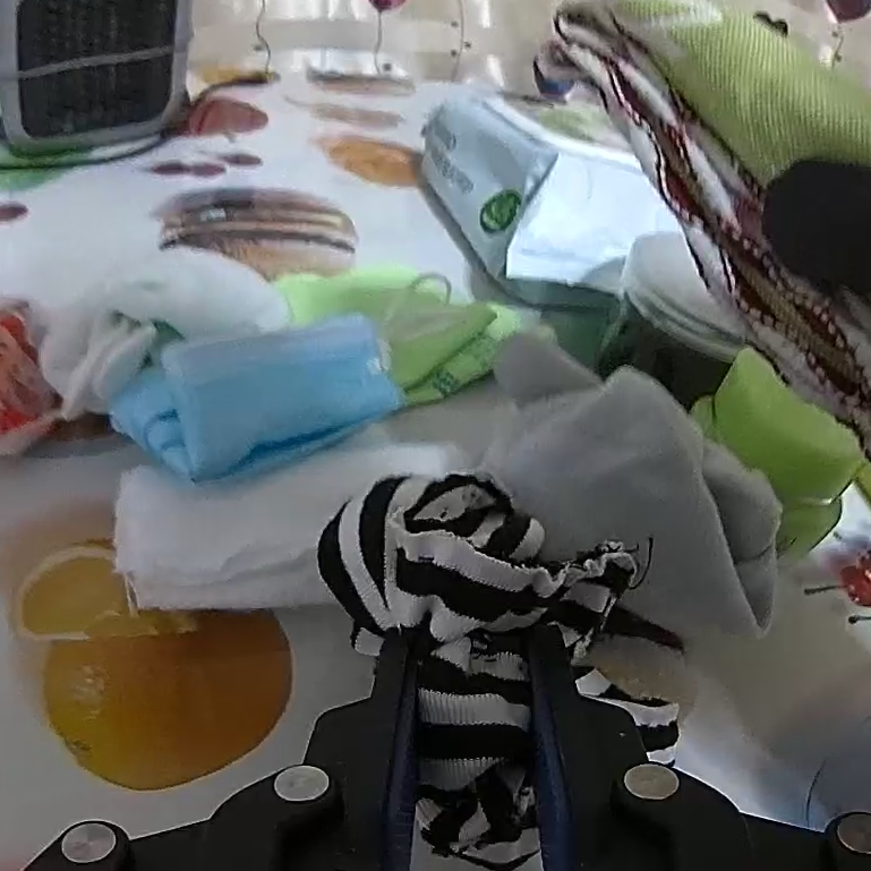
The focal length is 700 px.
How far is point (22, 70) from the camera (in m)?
0.281
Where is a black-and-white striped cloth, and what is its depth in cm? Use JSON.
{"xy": [440, 564], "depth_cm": 12.2}
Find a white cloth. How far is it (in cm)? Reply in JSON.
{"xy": [199, 292], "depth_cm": 19.5}
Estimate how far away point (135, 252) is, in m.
0.275
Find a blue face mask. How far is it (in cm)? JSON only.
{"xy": [231, 406], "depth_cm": 16.0}
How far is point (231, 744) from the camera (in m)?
0.148
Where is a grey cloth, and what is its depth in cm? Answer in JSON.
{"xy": [609, 461], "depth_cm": 15.6}
